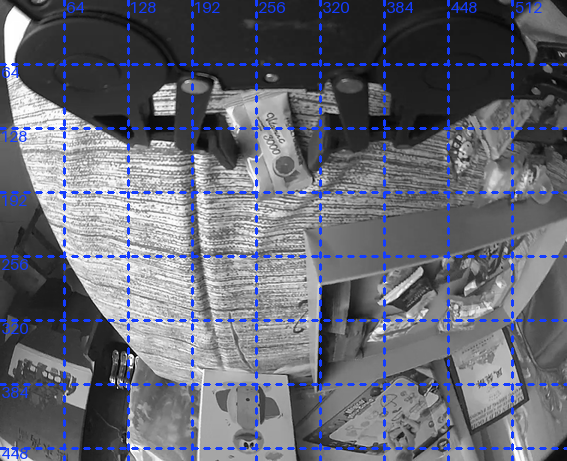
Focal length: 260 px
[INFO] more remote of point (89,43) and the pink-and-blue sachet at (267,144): the pink-and-blue sachet at (267,144)
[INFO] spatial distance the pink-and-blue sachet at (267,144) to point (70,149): 15.8 centimeters
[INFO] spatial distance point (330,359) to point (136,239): 27.0 centimeters
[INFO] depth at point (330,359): 30.7 centimeters
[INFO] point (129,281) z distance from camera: 24.7 centimeters
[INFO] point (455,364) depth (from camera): 41.9 centimeters
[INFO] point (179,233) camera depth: 19.7 centimeters
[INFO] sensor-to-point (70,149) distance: 15.7 centimeters
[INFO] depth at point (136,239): 20.9 centimeters
